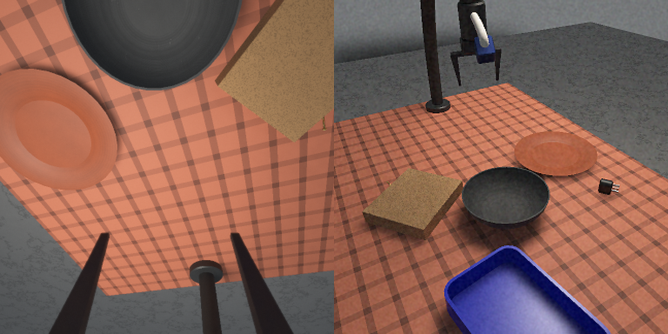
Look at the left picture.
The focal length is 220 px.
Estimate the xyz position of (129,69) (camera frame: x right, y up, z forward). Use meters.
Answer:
(-0.051, 0.132, 0.299)

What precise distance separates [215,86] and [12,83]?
308mm

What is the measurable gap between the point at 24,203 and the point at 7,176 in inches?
3.13

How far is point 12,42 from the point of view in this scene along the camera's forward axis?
315 mm

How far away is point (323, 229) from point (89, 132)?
1.775 ft

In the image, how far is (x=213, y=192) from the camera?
460mm

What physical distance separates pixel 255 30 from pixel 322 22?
7.2cm

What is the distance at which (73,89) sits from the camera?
1.104ft

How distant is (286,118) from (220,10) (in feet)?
0.567

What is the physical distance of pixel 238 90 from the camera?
0.309 metres

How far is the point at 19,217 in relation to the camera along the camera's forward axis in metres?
1.815

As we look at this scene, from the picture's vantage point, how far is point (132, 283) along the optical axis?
681 mm

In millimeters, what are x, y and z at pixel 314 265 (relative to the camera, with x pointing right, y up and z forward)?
(385, -258, 589)

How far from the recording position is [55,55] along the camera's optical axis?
12.69 inches

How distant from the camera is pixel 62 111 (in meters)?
0.367

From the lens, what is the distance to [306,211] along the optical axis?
0.480 meters

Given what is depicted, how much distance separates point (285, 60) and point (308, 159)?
0.659ft

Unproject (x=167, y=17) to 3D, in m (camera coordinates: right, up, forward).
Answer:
(0.000, 0.193, 0.288)
